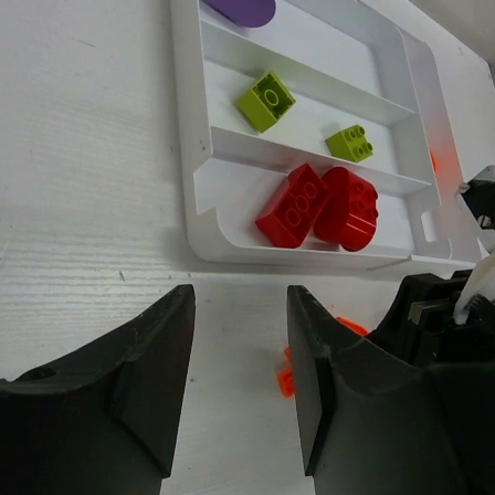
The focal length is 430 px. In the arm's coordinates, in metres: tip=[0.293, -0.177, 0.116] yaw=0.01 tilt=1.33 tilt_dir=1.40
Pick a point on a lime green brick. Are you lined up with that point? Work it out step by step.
Lime green brick: at (269, 99)
Going straight down, the gripper lands at: (124, 339)
Offset right in the picture ≈ 0.083 m
Offset up in the picture ≈ 0.188 m
Picture right, in the arm's axes = (cos(yaw), sin(yaw)) = (cos(0.01), sin(0.01)) = (1.000, 0.010)
Picture up, in the arm's axes = (-sin(yaw), cos(yaw)) = (-0.010, 1.000)
Move = offset right * picture right + offset up * picture up = 0.083 * (1.000, 0.010) + 0.188 * (-0.010, 1.000) = (0.081, 0.189) m
Target = tip + move = (0.293, -0.177) + (0.081, 0.189) = (0.374, 0.012) m
Length of the move = sqrt(0.081^2 + 0.189^2) = 0.206 m
Lined up (within 0.02 m)? 0.206 >= 0.02, so no
